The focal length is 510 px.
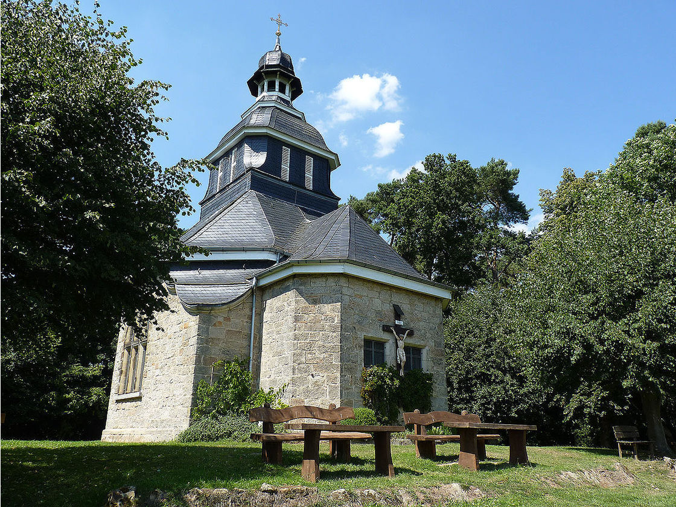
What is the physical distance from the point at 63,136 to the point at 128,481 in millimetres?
4885

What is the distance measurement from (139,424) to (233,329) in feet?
14.3

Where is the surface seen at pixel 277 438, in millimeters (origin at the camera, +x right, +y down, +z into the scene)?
(-819, 2524, 6988)

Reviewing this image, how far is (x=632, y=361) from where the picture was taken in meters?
11.8

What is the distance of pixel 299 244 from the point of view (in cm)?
1681

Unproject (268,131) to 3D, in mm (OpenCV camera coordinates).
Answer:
(-3018, -5265, 22172)

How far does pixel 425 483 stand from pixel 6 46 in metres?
8.42

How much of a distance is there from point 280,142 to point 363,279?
11073 mm

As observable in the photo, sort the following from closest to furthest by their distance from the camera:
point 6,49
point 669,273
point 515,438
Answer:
point 6,49, point 515,438, point 669,273

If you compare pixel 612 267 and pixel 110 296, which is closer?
pixel 110 296

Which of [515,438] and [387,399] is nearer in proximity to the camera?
[515,438]

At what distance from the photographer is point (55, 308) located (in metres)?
7.93

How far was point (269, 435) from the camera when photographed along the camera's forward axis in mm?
7020

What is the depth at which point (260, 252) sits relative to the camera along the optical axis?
1633cm

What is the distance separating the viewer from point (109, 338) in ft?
33.4

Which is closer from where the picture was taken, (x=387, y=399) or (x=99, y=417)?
(x=387, y=399)

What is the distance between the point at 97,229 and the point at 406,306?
930 cm

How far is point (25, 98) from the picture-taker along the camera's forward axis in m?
7.25

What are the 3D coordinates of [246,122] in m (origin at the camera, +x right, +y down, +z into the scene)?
(-4.34, -6.24, 24.33)

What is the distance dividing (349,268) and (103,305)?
21.1 feet

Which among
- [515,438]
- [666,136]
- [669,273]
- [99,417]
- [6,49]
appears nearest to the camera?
[6,49]

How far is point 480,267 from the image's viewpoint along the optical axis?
28.8m

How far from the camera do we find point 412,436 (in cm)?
945
